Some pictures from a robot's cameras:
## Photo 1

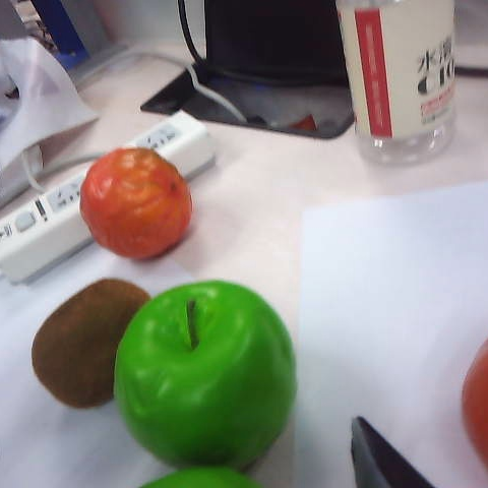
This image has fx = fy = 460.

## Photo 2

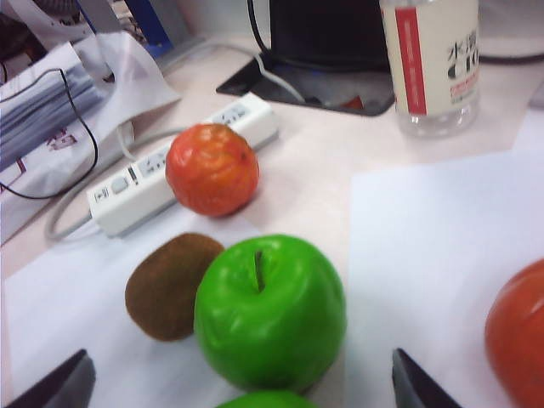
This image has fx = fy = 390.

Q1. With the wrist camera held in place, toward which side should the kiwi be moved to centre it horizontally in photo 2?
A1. right

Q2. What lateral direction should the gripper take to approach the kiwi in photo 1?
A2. left

